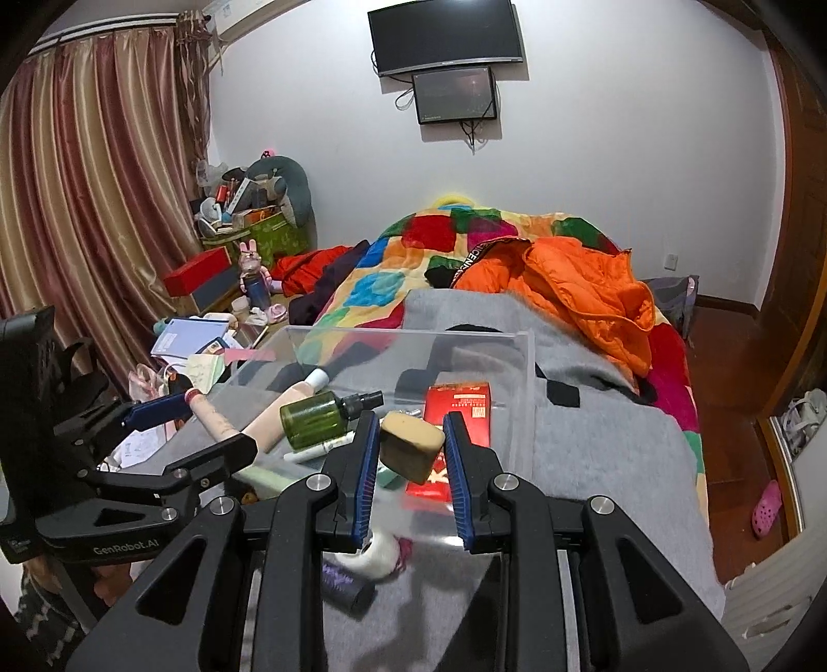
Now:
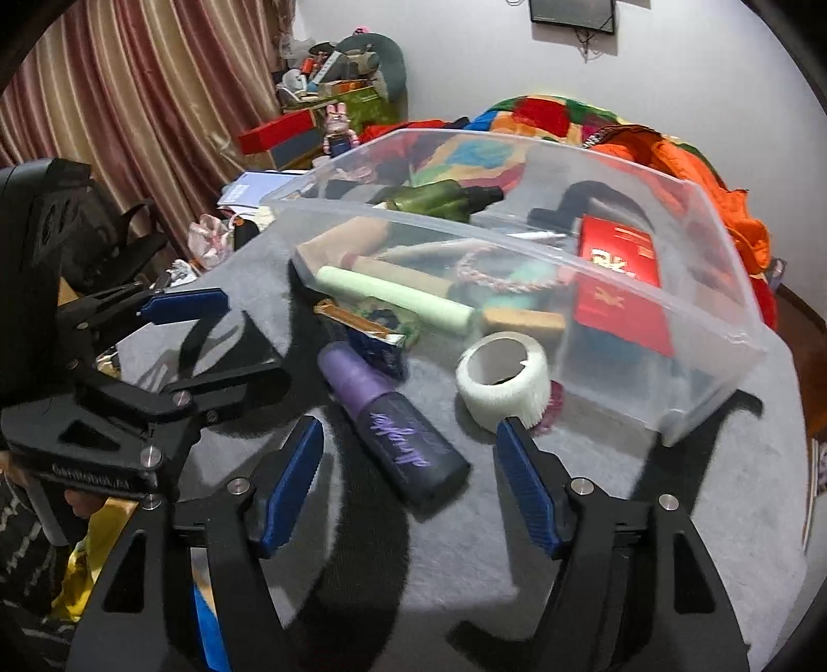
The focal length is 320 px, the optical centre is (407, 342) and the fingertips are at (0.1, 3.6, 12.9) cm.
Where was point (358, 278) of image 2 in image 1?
[268, 475]
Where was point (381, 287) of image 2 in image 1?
[284, 482]
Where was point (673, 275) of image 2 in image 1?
[513, 415]
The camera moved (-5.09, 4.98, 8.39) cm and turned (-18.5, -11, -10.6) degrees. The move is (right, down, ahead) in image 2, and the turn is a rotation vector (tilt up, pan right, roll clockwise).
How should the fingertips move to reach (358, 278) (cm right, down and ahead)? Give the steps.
In image 1: (268, 475)
Lens distortion: too large to triangulate
Depth ≈ 17.6 cm
Right of the camera = (x - centre x) · depth / focal length = (358 - 407) · 17.6 / 320 = -2.7 cm
Down from the camera = (y - centre y) · depth / focal length = (278 - 342) · 17.6 / 320 = -3.5 cm
From the fingertips = (right, down, depth) - fingertips = (-2.7, -3.5, 17.6) - (0.1, 3.6, 12.9) = (-2.8, -7.1, 4.7) cm
If I closed now, would that point be between the fingertips? no
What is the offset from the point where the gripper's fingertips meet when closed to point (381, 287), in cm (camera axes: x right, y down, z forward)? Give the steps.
In image 1: (284, 482)
Lens distortion: too large to triangulate
Depth ≈ 16.9 cm
Right of the camera = (x - centre x) · depth / focal length = (381 - 407) · 16.9 / 320 = -1.4 cm
Down from the camera = (y - centre y) · depth / focal length = (287 - 342) · 16.9 / 320 = -2.9 cm
From the fingertips = (right, down, depth) - fingertips = (-1.4, -2.9, 16.9) - (0.1, 3.6, 12.9) = (-1.5, -6.5, 4.0) cm
If I closed now, would that point be between the fingertips? no
